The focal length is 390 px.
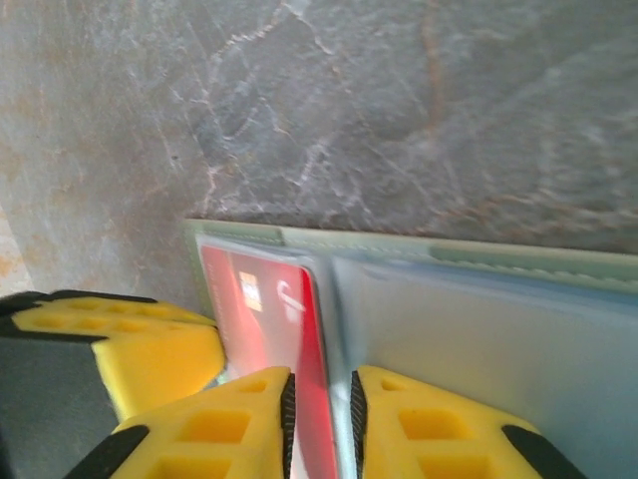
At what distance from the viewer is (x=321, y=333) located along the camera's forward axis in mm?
97

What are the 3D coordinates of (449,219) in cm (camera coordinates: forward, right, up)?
(7.1, 2.3, 0.3)

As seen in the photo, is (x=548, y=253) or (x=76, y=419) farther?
(x=76, y=419)

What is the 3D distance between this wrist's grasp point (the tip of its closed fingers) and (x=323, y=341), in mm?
10

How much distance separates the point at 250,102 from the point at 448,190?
0.06 metres

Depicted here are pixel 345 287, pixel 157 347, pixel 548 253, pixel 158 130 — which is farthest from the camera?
pixel 158 130

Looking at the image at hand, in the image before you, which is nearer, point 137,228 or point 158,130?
point 158,130

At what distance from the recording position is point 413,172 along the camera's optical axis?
73 millimetres

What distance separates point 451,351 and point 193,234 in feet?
0.34

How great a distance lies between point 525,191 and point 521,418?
40mm

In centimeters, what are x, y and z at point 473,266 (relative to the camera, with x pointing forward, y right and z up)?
(7.1, 2.7, -0.6)

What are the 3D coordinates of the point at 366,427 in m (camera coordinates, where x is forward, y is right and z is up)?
(0.075, 0.008, -0.037)

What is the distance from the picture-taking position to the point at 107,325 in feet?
0.41

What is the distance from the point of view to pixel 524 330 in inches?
2.50

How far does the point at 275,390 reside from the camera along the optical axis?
77 mm

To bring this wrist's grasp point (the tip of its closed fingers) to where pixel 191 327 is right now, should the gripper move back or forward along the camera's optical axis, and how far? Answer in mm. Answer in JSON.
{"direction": "forward", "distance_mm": 37}

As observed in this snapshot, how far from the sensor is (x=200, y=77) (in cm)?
11.0

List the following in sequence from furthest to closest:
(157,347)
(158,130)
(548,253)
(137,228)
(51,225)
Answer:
(51,225), (137,228), (158,130), (157,347), (548,253)

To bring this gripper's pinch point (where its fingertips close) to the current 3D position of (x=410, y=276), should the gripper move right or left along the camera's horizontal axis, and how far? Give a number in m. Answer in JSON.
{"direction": "right", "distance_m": 0.017}

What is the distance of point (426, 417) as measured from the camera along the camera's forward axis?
0.07 meters

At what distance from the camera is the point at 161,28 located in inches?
4.57

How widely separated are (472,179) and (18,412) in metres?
0.13

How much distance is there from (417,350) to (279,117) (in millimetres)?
61

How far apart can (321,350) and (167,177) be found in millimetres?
90

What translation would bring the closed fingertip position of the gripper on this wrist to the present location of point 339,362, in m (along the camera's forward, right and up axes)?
(0.003, 0.004, 0.004)

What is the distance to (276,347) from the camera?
110 millimetres

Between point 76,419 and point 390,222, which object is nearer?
point 390,222
